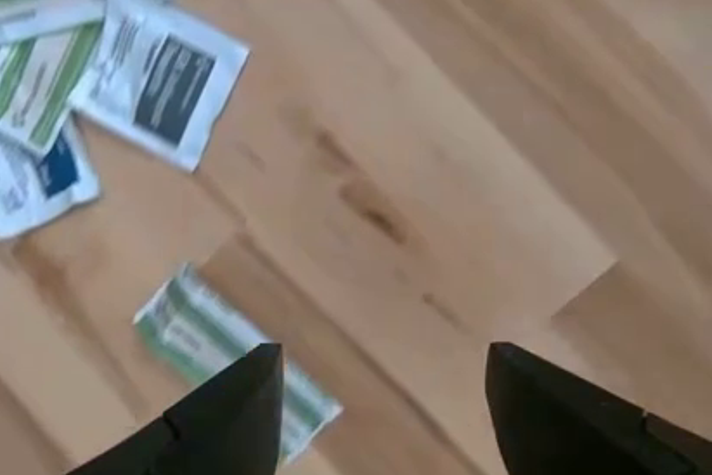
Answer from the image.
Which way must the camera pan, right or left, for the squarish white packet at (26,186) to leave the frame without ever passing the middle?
right
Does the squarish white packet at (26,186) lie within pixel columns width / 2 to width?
no
